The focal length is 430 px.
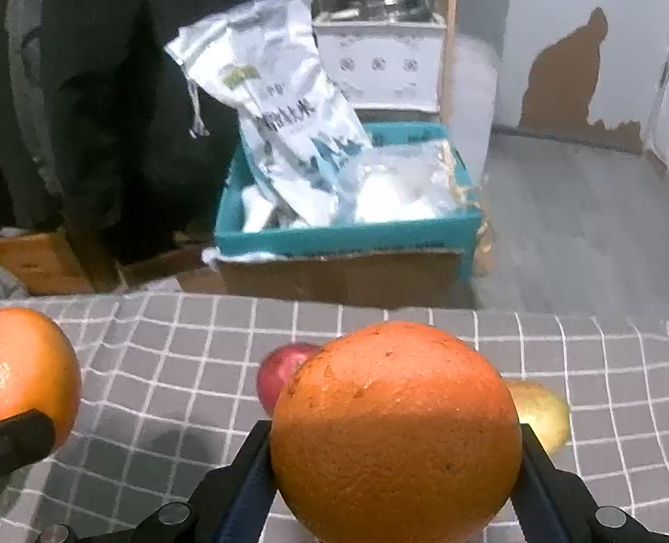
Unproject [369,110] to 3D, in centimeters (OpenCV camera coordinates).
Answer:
(5.6, -29.4, 75.1)

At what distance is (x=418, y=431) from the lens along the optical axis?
8.0cm

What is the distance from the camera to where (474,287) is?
3.076 feet

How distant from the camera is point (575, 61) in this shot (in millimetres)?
1299

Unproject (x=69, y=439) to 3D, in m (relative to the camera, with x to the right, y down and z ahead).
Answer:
(-0.237, 0.135, 0.305)

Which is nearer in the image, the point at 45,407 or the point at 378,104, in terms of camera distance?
the point at 45,407

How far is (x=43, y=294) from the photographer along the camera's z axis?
38.02 inches

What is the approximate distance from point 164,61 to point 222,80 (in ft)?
0.48

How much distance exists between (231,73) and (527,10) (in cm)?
125.1

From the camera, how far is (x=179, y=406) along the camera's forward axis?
345 millimetres

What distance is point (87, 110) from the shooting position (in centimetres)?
53.1

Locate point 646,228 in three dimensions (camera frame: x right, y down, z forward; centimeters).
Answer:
(95.8, -16.5, 108.6)

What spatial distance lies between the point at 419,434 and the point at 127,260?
95.8 centimetres

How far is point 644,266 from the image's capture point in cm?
96.3

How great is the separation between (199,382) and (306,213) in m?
0.30

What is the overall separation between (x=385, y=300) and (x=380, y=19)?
0.54 metres

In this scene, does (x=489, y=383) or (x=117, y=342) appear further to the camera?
(x=117, y=342)

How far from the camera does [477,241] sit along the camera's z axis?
560mm

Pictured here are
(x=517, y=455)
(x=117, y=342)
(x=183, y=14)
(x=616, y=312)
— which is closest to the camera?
(x=517, y=455)

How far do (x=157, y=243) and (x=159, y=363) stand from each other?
0.63 m

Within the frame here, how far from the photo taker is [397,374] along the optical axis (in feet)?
0.29

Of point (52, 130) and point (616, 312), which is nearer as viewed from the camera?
point (52, 130)

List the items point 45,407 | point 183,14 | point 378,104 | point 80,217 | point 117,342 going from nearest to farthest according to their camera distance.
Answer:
point 45,407 < point 117,342 < point 183,14 < point 80,217 < point 378,104
